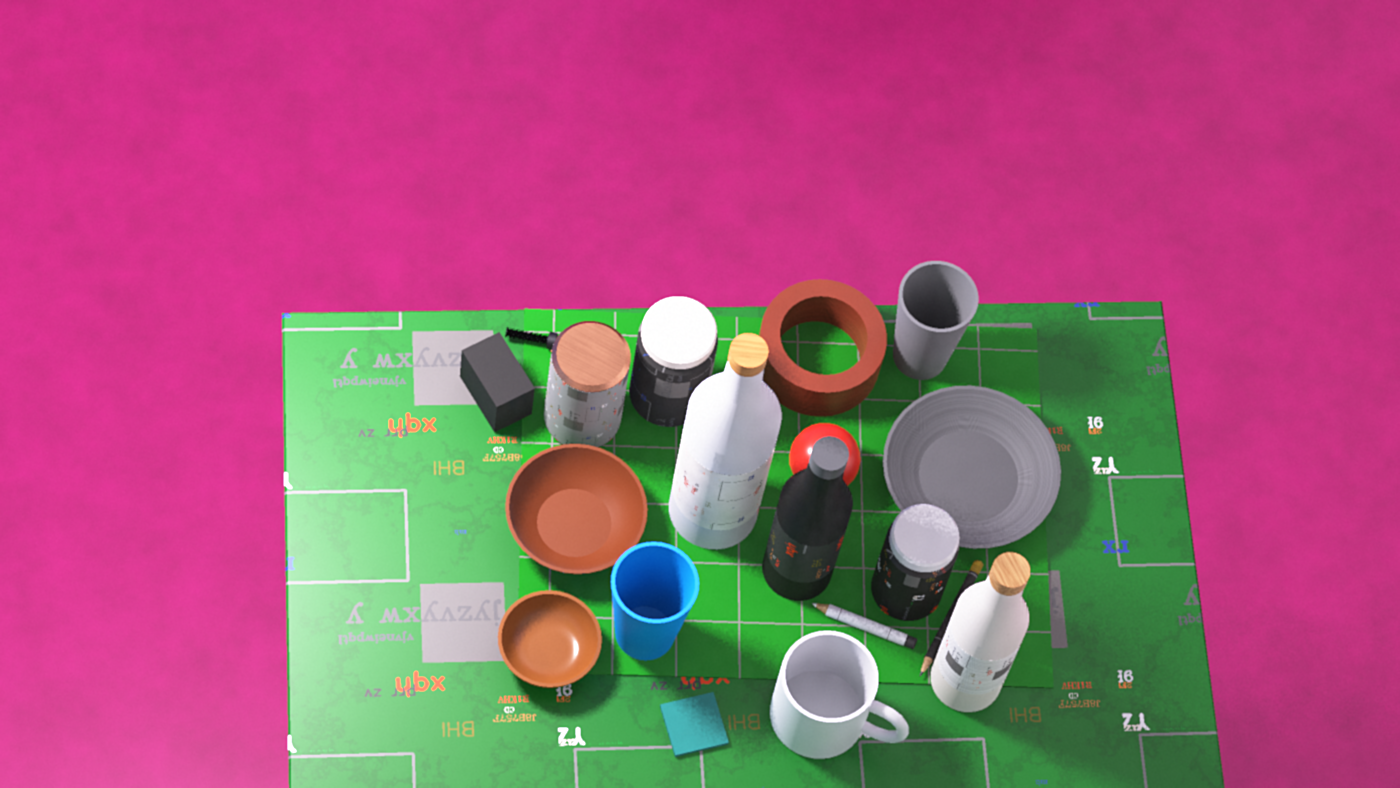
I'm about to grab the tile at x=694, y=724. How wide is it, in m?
0.04 meters
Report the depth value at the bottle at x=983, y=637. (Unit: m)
3.00 meters
